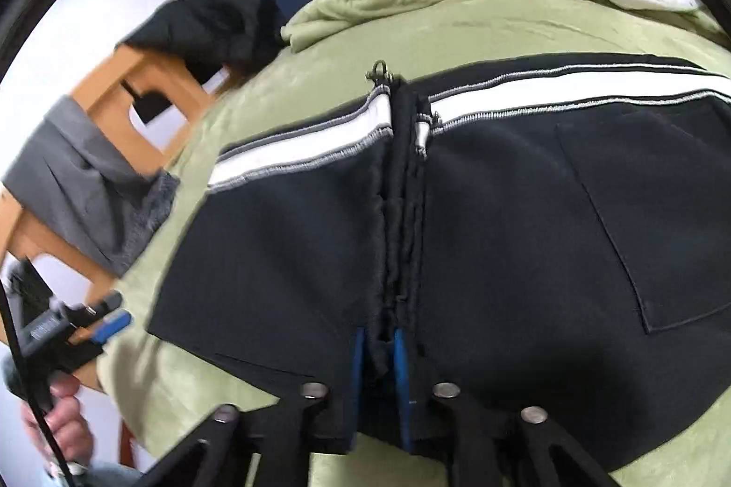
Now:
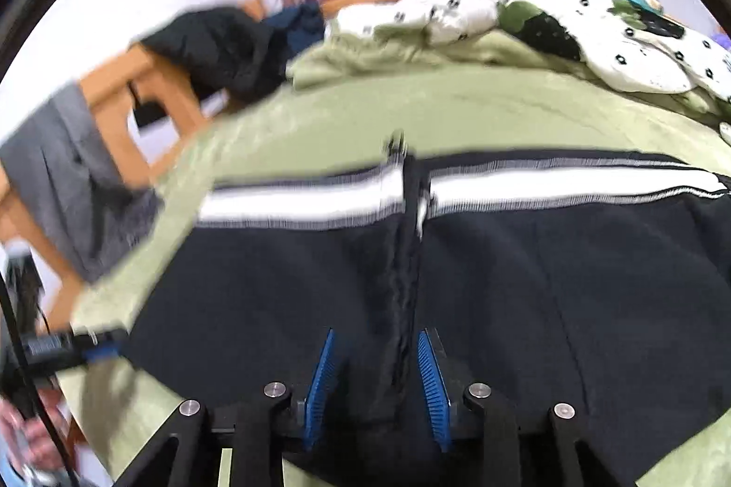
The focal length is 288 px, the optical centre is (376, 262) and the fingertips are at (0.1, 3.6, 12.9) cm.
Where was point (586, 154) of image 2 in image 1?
[599, 59]
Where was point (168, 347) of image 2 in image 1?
[189, 312]
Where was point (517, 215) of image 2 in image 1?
[533, 120]
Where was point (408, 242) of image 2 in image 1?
[400, 164]
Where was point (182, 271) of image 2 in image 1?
[199, 236]
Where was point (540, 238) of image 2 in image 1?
[562, 140]
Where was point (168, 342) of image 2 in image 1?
[188, 307]
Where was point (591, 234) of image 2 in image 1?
[620, 135]
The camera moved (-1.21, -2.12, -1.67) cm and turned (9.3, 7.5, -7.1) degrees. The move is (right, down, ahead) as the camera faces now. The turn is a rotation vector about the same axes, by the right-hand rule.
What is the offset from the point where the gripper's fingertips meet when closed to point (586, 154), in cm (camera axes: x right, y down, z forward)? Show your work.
Match in image 1: (599, 59)
Lens distortion: too large to triangulate
Depth by eye ~ 20.8 cm
Right of the camera ~ 20.1 cm
Down from the camera ~ -10.3 cm
From the fingertips = (right, down, depth) - fingertips = (20.1, -10.3, 20.8) - (0.1, 3.6, 12.9) = (20.0, -13.9, 7.9) cm
Would the fingertips close on that exact spot? no
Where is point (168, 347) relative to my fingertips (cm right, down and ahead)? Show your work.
Match in image 1: (189, 312)
Lens distortion: too large to triangulate
Depth by eye ~ 20.2 cm
Right of the camera ~ -18.9 cm
Down from the camera ~ 7.7 cm
From the fingertips = (right, down, depth) - fingertips = (-18.9, 7.7, 20.2) - (0.1, 3.6, 12.9) = (-19.0, 4.1, 7.3) cm
Would the fingertips close on that exact spot? no
